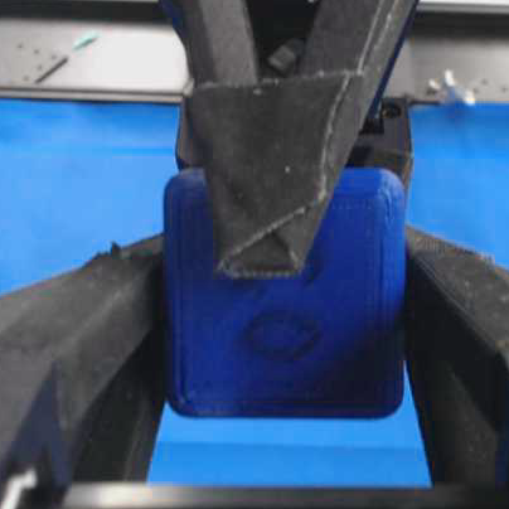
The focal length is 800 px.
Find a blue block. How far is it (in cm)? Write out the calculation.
Pixel: (284, 333)
Edges: (164, 292), (403, 292)
Apparent size = 403 - 164 = 239 px
Physical size: about 4.0 cm
Distance = focal length * physical size / apparent size = 800 * 4.0 / 239 = 13.4 cm
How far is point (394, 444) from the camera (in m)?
0.48
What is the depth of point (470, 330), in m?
0.11
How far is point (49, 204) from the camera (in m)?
0.61
